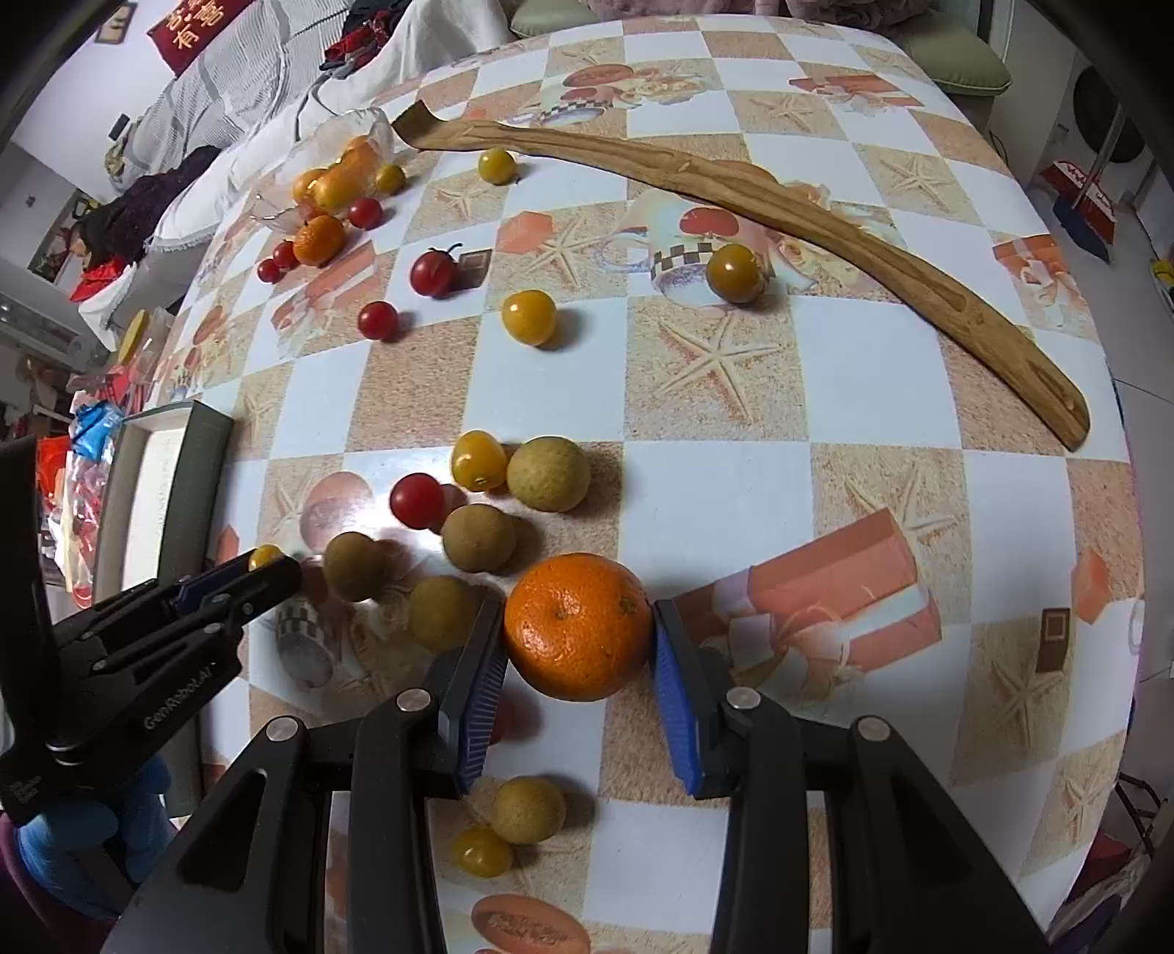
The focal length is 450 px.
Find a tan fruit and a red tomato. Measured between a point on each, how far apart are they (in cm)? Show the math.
Tan fruit: at (548, 475), depth: about 13.9 cm
Red tomato: at (417, 498), depth: about 15.8 cm
Difference in the image plane: about 5.0 cm
Depth difference = 15.8 - 13.9 = 1.9 cm
Distance = sqrt(difference in the image plane^2 + depth difference^2) = sqrt(5.0^2 + 1.9^2) = 5.3 cm
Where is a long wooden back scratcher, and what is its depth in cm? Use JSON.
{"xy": [927, 289], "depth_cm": 12.6}
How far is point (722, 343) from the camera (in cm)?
15.5
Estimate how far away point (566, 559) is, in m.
0.11
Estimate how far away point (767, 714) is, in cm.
6.9
